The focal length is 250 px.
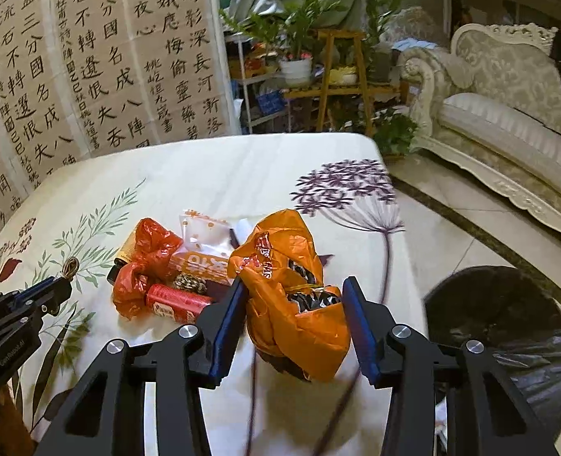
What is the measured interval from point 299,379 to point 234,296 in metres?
0.08

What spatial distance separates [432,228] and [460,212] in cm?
22.7

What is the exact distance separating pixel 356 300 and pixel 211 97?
40.88 inches

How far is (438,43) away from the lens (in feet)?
7.57

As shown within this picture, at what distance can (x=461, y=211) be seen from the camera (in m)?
1.05

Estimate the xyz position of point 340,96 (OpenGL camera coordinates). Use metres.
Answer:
(0.287, 0.643, -1.108)

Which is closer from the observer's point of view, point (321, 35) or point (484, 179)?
point (321, 35)

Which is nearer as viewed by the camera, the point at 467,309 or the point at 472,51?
the point at 467,309

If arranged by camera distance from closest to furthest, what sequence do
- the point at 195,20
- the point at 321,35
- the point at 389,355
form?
the point at 389,355, the point at 195,20, the point at 321,35

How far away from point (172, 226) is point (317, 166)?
178 millimetres

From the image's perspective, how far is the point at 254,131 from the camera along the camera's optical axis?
1.36 metres

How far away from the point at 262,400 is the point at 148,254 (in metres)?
0.13

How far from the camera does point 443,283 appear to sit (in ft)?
0.78

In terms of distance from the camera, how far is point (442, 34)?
7.853 ft

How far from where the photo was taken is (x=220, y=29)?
75.1cm

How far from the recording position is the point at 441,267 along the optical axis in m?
0.86

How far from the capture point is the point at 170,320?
0.559 ft

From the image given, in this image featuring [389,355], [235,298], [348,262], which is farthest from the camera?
[348,262]

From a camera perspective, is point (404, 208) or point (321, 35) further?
point (404, 208)

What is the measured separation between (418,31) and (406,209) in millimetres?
2761

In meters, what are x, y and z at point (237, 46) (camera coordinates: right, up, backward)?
(-0.228, 0.882, -1.008)

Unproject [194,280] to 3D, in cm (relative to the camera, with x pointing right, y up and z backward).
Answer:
(-6.3, -3.8, -17.6)

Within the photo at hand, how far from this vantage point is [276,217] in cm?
14.2
